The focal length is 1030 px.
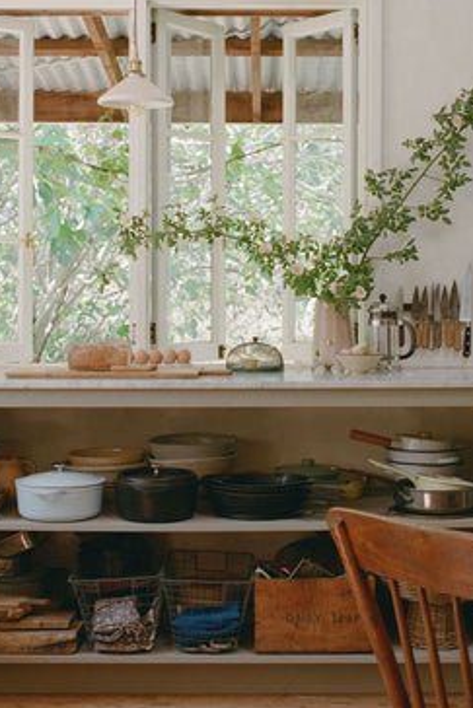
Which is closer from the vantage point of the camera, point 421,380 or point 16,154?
point 421,380

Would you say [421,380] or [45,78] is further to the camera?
[45,78]

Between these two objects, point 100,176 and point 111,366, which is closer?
point 111,366

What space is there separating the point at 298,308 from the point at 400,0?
1267mm

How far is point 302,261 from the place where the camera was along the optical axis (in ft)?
13.5

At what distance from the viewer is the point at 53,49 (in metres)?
5.79

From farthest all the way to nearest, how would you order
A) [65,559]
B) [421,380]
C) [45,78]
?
[45,78]
[65,559]
[421,380]

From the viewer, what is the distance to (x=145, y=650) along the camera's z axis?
3487mm

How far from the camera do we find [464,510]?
11.3 feet

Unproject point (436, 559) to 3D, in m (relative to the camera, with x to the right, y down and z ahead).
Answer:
(0.29, 0.30, 1.51)

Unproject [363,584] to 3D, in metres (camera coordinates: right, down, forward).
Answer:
(0.21, 0.38, 1.71)

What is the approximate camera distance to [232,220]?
383 centimetres

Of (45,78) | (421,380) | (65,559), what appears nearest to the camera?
(421,380)

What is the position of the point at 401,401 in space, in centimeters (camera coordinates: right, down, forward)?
(54, 16, 338)

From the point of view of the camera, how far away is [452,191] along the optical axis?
383 cm

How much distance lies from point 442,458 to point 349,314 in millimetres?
692

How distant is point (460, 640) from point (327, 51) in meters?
3.01

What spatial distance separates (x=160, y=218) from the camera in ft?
13.3

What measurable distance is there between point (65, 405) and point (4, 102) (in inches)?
56.0

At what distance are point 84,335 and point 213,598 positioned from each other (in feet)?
15.7

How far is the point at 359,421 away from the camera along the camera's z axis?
403 cm

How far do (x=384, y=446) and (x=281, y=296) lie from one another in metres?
0.82

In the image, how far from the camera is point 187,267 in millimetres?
4088
